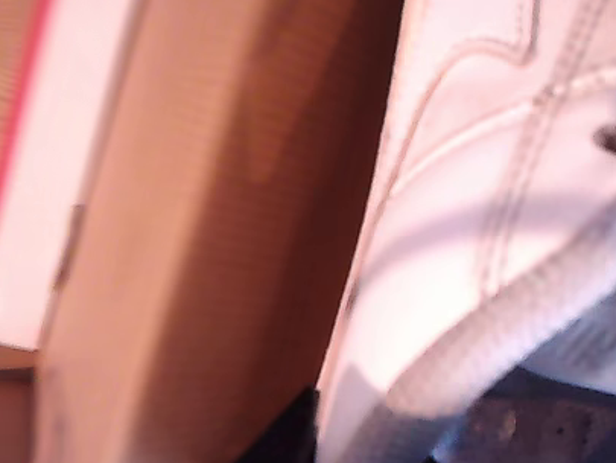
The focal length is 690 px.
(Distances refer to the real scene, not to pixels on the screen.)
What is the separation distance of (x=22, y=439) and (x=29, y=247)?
0.096 m

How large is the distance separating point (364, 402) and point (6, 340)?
12.48 inches

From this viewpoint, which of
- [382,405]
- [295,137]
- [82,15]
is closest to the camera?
[382,405]

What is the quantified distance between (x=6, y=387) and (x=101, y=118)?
0.466 ft

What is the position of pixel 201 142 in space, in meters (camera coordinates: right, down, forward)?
(-0.026, -0.022, 0.171)

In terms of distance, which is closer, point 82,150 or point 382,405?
point 382,405

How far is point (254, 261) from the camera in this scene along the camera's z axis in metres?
0.178

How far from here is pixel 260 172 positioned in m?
0.172

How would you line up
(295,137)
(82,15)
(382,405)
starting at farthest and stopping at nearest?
1. (82,15)
2. (295,137)
3. (382,405)

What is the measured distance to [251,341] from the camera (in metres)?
0.185

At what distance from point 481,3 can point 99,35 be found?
0.929 feet

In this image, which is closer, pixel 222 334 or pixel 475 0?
pixel 475 0

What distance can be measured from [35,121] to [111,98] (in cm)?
3.7

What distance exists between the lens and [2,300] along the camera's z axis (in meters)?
0.352

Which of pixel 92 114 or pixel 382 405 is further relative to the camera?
pixel 92 114

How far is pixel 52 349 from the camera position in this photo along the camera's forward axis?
32.8 cm

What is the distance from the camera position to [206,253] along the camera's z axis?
174 mm

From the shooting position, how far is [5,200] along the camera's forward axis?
0.344 meters

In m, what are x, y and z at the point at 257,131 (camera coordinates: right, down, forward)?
(-0.012, -0.024, 0.169)

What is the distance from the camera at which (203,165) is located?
0.560 feet

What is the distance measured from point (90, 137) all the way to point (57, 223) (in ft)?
0.152

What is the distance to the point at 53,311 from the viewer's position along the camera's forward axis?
0.359 m

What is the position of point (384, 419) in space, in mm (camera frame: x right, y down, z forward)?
(9, 22, 81)
